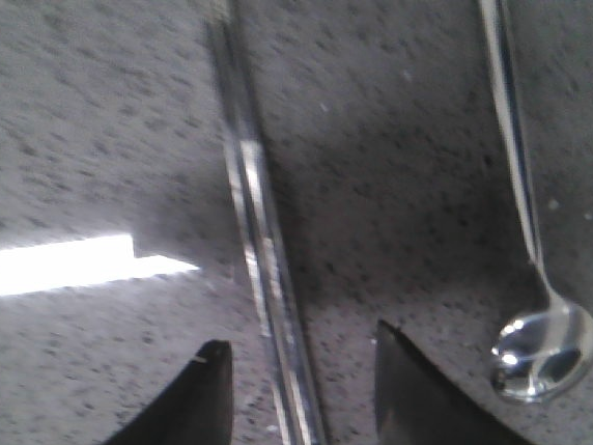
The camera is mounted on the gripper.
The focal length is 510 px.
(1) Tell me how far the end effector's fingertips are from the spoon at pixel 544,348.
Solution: Approximately 4.0 inches.
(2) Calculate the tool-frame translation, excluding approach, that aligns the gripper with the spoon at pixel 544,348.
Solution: Right by 3.2 inches, down by 1.0 inches.
